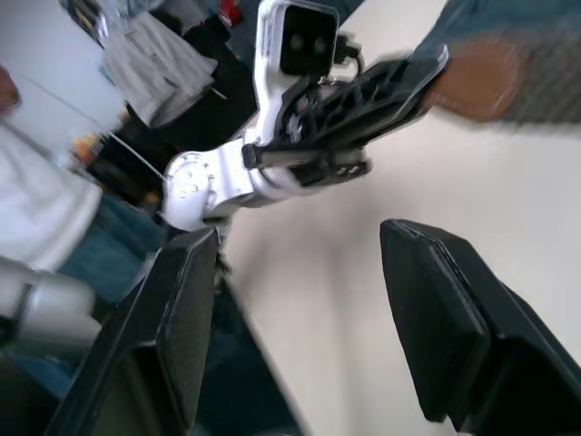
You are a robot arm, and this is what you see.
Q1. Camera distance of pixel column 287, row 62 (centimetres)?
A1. 21.2 centimetres.

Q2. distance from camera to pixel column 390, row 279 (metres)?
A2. 0.096 metres.

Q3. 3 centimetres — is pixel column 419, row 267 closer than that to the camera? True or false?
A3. False.

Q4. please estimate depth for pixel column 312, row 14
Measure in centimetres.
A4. 20.6 centimetres.

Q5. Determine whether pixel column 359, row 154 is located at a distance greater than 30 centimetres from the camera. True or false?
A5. False.

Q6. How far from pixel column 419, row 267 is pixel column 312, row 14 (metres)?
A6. 0.185 metres.

